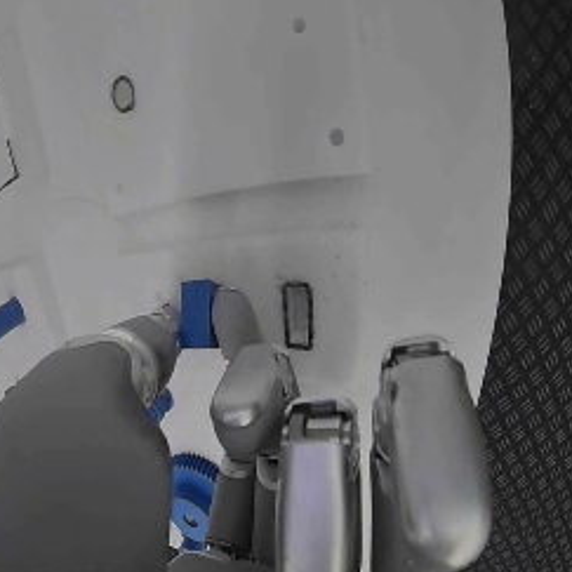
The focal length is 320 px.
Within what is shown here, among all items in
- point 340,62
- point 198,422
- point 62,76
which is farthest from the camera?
point 198,422

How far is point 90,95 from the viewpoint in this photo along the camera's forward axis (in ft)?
0.368

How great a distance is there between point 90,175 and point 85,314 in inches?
2.53

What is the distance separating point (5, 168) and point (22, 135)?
2.2 cm

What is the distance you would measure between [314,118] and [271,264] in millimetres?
43

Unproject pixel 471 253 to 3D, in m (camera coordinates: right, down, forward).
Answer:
(0.063, -0.011, 0.104)

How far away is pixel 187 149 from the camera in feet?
0.363

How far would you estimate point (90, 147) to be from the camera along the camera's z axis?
12.3 centimetres

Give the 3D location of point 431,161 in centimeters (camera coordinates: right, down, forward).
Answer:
(4.7, -3.3, 9.9)

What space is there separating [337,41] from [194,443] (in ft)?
0.527

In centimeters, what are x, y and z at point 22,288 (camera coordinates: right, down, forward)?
(-15.8, -0.7, 15.1)

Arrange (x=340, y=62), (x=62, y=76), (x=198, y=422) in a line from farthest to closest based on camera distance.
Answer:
1. (x=198, y=422)
2. (x=62, y=76)
3. (x=340, y=62)

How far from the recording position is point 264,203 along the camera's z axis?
4.57 inches

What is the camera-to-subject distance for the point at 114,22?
3.99 inches

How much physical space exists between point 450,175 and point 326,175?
0.133ft

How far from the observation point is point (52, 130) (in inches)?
4.88

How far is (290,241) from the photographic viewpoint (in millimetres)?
115

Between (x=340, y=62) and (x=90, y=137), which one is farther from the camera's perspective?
(x=90, y=137)

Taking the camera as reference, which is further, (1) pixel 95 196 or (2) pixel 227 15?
(1) pixel 95 196

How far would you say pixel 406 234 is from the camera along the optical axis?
10.7 cm

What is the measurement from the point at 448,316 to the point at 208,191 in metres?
0.092

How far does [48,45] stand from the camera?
4.30 inches
